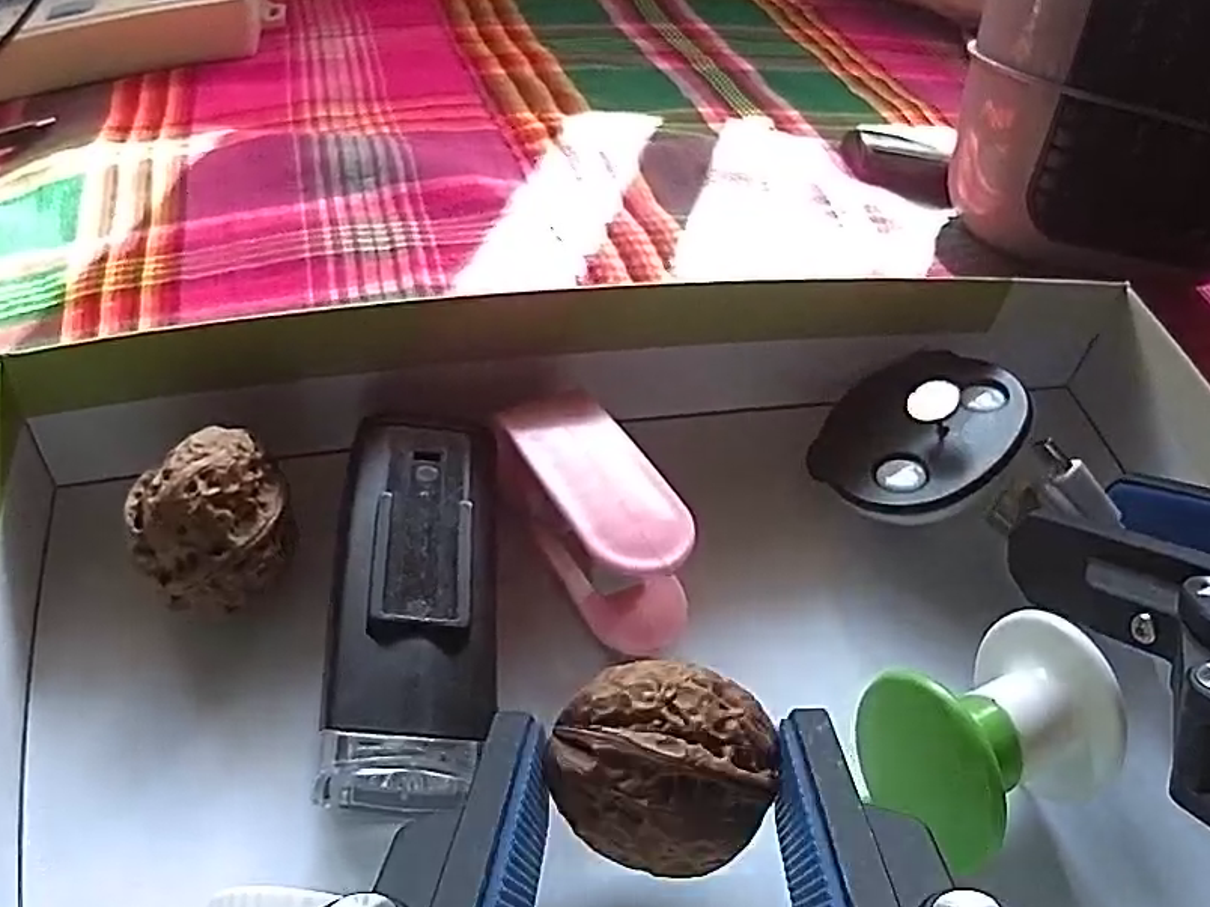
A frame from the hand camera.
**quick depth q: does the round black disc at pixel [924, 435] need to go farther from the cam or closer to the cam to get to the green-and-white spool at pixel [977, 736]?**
closer

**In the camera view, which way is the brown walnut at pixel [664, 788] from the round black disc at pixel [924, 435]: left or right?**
left

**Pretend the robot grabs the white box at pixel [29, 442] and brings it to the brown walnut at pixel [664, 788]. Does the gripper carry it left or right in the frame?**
right

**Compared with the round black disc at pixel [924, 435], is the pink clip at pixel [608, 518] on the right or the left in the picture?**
left

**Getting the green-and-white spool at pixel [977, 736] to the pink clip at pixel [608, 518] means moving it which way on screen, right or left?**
left

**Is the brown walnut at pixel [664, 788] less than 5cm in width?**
Yes

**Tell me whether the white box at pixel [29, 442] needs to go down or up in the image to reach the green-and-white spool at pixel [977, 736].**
down

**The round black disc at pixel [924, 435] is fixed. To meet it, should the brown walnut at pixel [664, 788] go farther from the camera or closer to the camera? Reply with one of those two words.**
farther

